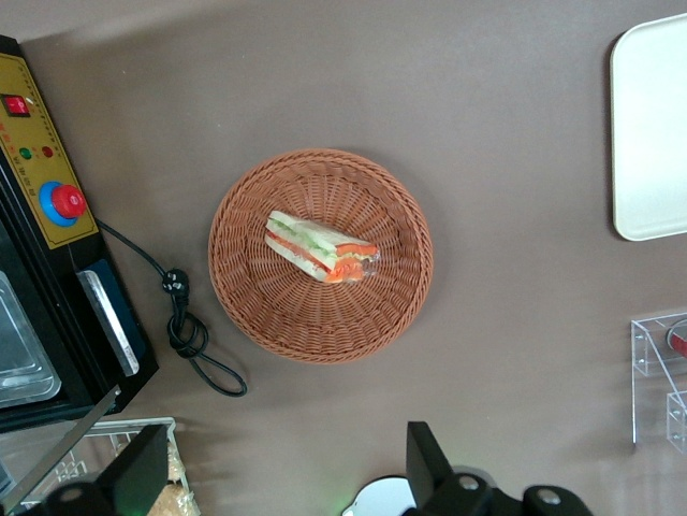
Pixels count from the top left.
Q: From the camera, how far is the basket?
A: 23.3 in
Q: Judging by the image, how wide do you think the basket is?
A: 11.5 in
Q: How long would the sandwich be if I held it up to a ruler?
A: 5.7 in
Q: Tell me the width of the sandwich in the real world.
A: 2.4 in
